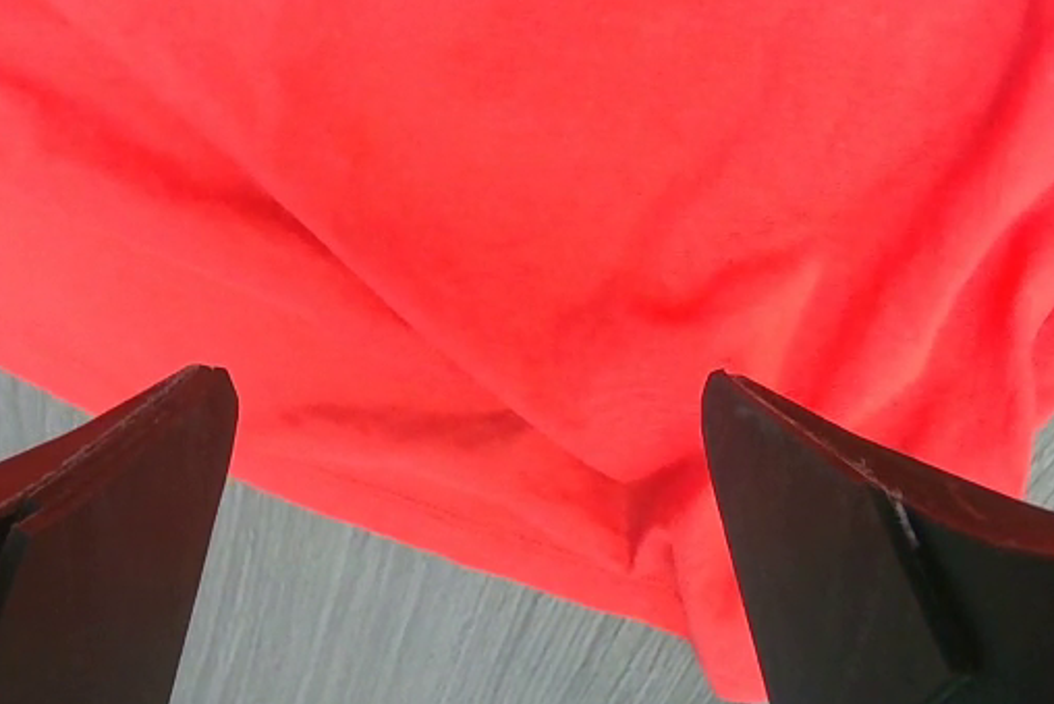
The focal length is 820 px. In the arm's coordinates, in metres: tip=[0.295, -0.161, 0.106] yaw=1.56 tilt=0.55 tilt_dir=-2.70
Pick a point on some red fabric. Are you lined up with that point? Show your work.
Red fabric: pixel (467, 115)
Going straight down, the gripper lands at: (548, 238)
Error right in the image ~ -0.023 m
Error up in the image ~ 0.033 m
Image right, in the arm's axes = (cos(yaw), sin(yaw)) = (cos(1.56), sin(1.56)) = (0.011, 1.000)
Image up, in the arm's axes = (-sin(yaw), cos(yaw)) = (-1.000, 0.011)
Move = error right * image right + error up * image up = -0.023 * (0.011, 1.000) + 0.033 * (-1.000, 0.011) = (-0.033, -0.023) m
New position = tip + move = (0.295, -0.161) + (-0.033, -0.023) = (0.262, -0.184) m
Distance to move = sqrt((-0.033)**2 + (-0.023)**2) = 0.040 m
Lined up (within 0.02 m)? 0.040 >= 0.02, so no
